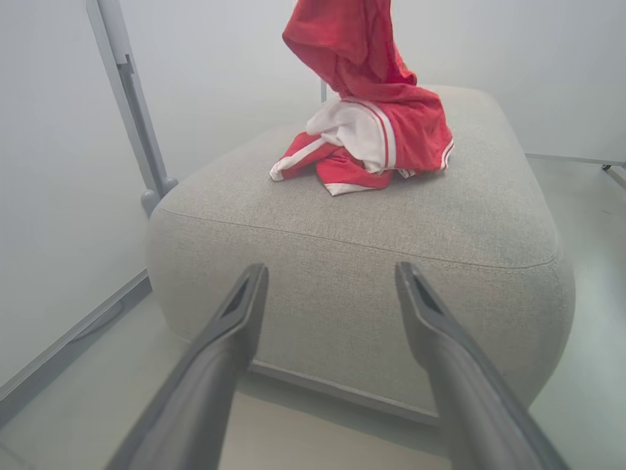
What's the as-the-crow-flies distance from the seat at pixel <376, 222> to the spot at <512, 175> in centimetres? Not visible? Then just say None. About 20.8 centimetres.
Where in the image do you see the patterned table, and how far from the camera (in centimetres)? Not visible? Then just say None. None
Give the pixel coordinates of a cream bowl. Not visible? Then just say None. None
